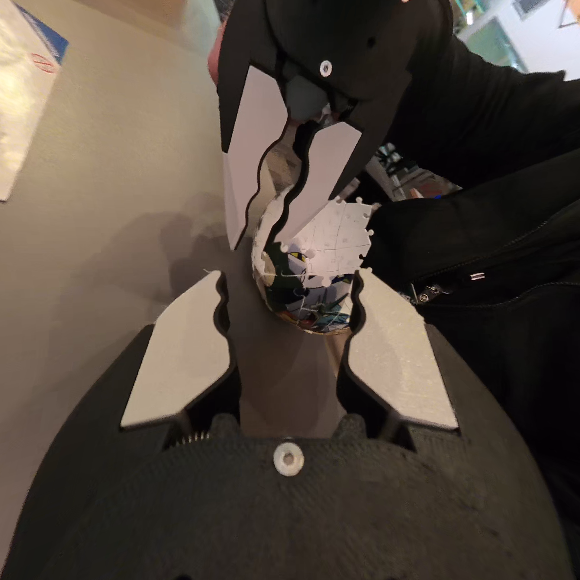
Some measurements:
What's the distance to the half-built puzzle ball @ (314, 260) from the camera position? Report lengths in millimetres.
219 mm
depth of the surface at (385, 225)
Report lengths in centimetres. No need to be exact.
36 cm
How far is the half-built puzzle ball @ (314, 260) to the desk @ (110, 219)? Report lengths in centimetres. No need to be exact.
15 cm
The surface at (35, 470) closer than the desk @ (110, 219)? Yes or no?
yes
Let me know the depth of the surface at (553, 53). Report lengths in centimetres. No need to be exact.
332 cm
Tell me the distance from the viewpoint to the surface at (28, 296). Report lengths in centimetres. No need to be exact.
12 cm
